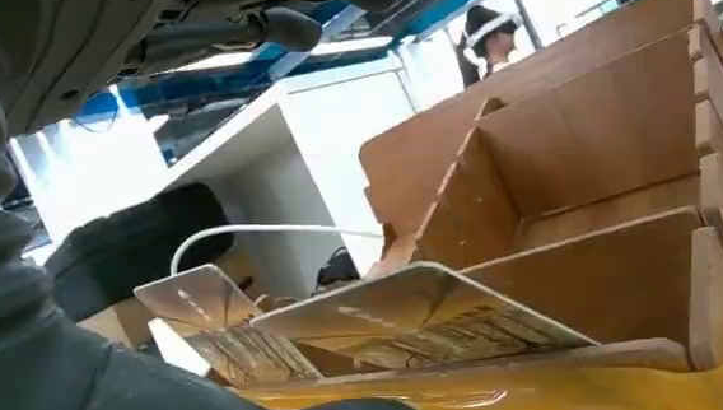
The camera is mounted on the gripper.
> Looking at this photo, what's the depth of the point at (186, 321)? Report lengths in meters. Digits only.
0.180
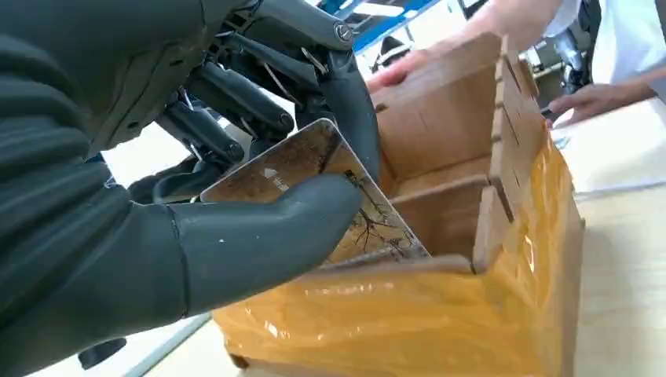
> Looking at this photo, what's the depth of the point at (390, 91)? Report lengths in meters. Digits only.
0.233
